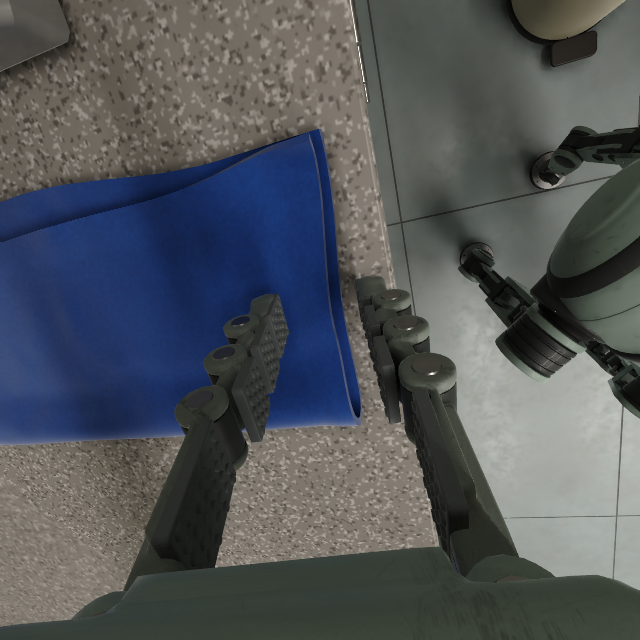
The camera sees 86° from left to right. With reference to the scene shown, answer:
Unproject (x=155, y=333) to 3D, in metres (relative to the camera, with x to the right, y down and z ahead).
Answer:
(-0.102, 0.008, 0.212)

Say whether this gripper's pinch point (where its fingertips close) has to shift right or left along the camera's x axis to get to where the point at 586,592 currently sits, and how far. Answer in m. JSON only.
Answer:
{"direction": "right", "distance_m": 0.026}

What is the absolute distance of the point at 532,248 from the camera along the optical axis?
3.270 feet

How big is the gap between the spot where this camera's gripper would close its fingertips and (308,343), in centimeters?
4.8

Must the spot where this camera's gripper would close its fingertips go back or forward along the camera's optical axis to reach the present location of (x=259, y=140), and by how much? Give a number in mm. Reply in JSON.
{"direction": "forward", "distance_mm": 22}

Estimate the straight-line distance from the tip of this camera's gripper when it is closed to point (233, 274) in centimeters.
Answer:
6.8

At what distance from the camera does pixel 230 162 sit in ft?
0.566

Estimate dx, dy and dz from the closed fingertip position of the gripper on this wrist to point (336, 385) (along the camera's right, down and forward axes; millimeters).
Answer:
(9, 34, 42)

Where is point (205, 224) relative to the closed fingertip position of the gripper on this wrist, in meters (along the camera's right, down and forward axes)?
(-0.061, -0.053, 0.033)

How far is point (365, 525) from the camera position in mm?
252

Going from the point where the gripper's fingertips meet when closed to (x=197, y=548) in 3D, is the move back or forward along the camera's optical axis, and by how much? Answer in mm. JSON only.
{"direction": "back", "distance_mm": 77}

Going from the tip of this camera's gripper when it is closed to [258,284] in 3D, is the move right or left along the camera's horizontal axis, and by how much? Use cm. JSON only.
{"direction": "left", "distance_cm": 3.4}

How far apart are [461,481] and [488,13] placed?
115.3 cm

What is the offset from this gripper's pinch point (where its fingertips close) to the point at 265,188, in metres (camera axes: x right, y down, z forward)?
(-0.027, -0.067, 0.020)

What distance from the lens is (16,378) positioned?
24.6cm

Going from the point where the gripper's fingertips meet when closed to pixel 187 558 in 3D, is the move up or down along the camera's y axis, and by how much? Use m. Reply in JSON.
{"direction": "down", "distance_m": 0.045}

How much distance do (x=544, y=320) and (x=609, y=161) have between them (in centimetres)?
43.4

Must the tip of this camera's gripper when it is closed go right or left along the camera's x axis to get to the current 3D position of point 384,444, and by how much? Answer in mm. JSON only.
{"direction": "right", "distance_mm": 42}

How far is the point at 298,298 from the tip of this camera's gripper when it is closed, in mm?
42

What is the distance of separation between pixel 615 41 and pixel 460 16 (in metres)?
0.364
